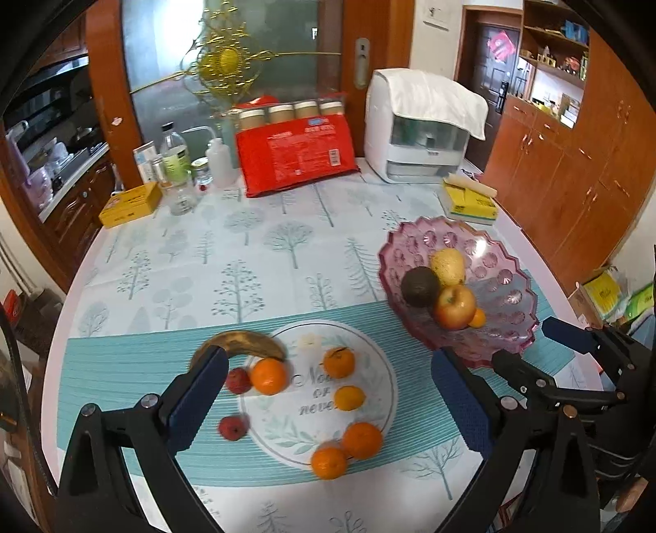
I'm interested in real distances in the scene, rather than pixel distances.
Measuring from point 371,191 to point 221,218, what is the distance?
353 millimetres

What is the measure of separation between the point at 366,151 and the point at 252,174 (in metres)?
0.318

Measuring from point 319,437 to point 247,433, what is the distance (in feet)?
0.286

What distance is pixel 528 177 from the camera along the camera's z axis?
1.385 meters

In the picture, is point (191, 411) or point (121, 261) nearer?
point (191, 411)

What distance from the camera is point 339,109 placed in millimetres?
519

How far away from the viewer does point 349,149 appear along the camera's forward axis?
57.2 cm

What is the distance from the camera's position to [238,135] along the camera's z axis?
1.495 ft

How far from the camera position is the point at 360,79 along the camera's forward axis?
1.740 ft

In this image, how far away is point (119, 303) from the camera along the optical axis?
35.5 centimetres

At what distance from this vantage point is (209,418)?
0.850 feet

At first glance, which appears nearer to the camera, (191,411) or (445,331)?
(191,411)

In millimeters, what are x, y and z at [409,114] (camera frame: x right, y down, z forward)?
(174, -342, 426)

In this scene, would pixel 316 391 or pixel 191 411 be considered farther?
pixel 316 391

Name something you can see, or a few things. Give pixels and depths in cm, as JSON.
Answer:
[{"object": "banana", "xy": [242, 342], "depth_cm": 30.2}, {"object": "table", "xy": [172, 263], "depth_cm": 42.2}, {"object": "white plate", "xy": [381, 410], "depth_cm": 27.8}]

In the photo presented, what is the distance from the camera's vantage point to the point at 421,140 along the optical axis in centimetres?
51.4

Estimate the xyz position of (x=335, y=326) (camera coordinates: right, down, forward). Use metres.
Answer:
(0.013, 0.068, 0.353)

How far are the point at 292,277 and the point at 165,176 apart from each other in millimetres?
492
